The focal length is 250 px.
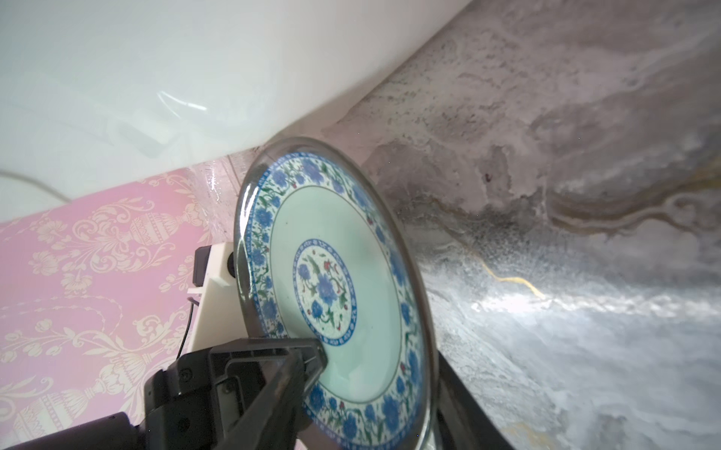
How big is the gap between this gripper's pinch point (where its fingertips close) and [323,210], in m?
0.06

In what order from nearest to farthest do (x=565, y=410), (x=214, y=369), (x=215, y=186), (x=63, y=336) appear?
(x=565, y=410) → (x=214, y=369) → (x=215, y=186) → (x=63, y=336)

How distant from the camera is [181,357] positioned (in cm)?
15.6

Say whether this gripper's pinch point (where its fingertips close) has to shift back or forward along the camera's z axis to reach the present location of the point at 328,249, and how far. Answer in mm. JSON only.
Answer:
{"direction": "forward", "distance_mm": 31}

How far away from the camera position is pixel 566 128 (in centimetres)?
8.7

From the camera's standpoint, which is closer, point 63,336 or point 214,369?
point 214,369

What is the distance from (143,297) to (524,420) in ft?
2.65

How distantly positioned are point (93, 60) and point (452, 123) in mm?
120

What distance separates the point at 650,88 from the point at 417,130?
78 millimetres

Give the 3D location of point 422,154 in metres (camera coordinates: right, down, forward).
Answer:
(0.031, -0.031, 0.131)

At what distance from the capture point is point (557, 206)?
3.78 inches

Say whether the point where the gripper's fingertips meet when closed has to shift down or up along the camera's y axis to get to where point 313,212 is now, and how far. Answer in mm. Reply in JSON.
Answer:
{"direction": "up", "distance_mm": 54}

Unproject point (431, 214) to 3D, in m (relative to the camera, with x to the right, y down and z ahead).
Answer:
(0.038, -0.002, 0.139)

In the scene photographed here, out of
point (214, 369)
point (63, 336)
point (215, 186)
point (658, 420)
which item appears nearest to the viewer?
point (658, 420)

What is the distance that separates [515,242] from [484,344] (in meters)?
0.07

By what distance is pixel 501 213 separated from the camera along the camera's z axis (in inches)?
4.41

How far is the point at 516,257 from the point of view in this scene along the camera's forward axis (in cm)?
11.4

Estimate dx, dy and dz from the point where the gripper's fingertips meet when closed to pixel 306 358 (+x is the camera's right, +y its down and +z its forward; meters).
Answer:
(-0.030, 0.021, 0.044)

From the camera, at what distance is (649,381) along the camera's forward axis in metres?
0.09

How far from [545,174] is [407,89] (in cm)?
7.0

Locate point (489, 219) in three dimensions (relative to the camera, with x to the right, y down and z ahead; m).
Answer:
(0.058, 0.000, 0.117)

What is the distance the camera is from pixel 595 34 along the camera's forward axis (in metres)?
0.07

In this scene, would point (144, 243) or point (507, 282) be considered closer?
point (507, 282)

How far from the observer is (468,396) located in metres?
0.07

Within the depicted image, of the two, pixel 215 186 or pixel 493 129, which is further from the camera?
pixel 215 186

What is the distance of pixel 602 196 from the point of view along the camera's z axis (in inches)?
3.38

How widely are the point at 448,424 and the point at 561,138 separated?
0.09 metres
